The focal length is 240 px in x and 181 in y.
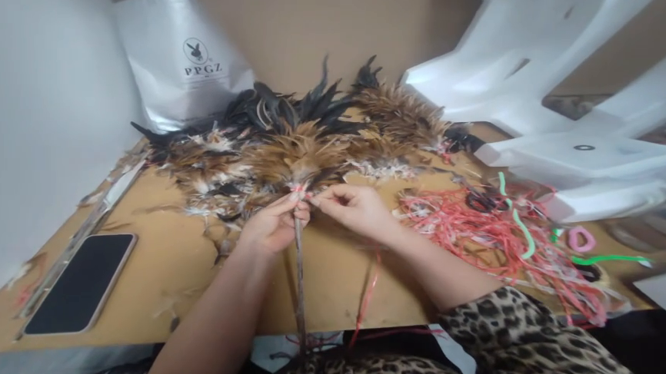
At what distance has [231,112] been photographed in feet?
1.775

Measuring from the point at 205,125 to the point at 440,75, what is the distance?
70.9 centimetres

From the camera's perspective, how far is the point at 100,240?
0.373 m

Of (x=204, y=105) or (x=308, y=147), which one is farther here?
(x=204, y=105)

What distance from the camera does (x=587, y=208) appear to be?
0.436 meters

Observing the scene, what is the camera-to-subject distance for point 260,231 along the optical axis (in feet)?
0.975

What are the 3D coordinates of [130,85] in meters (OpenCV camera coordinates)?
(-0.439, -0.295, 0.456)

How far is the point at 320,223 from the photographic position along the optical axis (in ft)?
1.365

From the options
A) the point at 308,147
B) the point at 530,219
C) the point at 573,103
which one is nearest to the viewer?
the point at 308,147

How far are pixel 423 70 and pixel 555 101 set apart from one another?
35.6 centimetres

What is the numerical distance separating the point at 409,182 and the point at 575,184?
0.243 m

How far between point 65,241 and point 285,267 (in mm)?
363

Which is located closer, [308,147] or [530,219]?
[308,147]

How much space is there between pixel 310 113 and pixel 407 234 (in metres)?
0.250

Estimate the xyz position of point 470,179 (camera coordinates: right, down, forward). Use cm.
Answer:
(27.7, -2.4, 54.3)

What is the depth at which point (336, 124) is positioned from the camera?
1.143 ft

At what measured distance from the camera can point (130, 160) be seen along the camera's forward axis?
493mm

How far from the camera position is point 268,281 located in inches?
11.76

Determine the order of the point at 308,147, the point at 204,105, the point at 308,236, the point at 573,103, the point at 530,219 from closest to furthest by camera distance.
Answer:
the point at 308,147 < the point at 308,236 < the point at 530,219 < the point at 204,105 < the point at 573,103

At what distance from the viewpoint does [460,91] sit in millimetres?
739

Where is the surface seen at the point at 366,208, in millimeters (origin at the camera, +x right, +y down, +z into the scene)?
(37, 33, 295)

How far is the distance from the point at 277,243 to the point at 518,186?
50.3cm

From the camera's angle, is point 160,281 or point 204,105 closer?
point 160,281
